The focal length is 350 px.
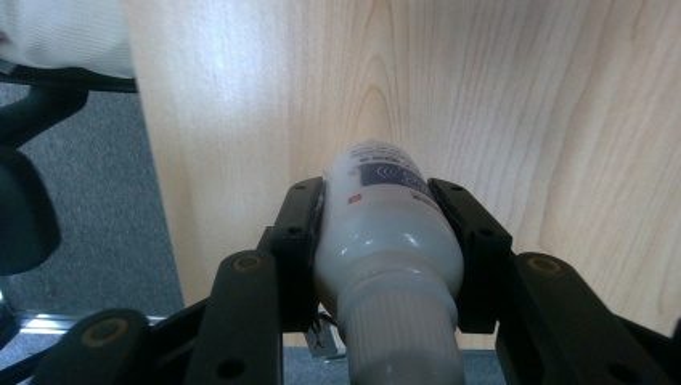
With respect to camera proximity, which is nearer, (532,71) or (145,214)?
(532,71)

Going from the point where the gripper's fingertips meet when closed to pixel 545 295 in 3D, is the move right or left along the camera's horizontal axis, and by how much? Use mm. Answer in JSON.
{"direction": "right", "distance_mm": 28}

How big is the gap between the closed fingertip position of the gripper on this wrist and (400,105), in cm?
9.8

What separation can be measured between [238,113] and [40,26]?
134 mm

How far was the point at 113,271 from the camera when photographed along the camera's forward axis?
0.99m

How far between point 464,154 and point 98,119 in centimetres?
86.7

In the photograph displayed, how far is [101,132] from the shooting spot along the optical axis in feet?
2.63

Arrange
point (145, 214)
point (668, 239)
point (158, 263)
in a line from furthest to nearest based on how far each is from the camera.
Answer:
point (158, 263)
point (145, 214)
point (668, 239)

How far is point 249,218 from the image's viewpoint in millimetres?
221

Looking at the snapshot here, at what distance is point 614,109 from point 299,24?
177mm

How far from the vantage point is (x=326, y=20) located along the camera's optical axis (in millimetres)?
171

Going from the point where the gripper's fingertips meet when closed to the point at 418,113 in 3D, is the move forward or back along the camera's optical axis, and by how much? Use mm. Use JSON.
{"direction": "forward", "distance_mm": 80}

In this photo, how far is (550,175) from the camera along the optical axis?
21.0 cm

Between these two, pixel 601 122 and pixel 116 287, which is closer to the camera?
pixel 601 122

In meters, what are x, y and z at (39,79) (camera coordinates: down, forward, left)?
(-0.101, 0.310, 0.269)

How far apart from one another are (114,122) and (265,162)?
30.06 inches

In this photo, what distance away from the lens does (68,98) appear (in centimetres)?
39.7

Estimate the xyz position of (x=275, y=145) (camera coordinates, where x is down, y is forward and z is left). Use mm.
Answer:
(-27, 199, 37)

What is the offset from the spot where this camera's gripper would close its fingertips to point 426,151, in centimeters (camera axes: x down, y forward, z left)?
(-3.0, 9.0, -4.1)

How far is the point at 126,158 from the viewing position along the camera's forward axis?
2.718ft

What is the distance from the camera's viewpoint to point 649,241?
0.763 feet

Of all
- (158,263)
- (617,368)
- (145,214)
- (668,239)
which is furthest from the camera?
(158,263)

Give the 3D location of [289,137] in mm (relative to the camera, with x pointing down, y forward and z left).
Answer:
(-31, 198, 28)

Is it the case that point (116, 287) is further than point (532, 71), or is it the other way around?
point (116, 287)

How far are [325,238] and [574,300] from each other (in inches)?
1.89

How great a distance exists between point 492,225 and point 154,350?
0.07 meters

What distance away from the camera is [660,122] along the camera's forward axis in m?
0.20
